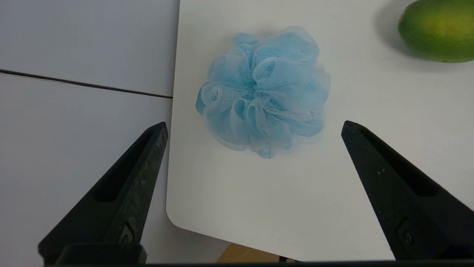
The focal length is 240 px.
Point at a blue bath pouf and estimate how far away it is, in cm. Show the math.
Pixel: (263, 93)
Edge pixels: (208, 125), (317, 60)
Span in the image = sqrt((317 - 208)^2 + (125 - 60)^2) = 127 px
Real span ≈ 12.0 cm
Distance = focal length * real span / span in the image = 240 * 12.0 / 127 = 22.7 cm
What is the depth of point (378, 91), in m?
0.273
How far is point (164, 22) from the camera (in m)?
0.342
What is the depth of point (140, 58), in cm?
30.2
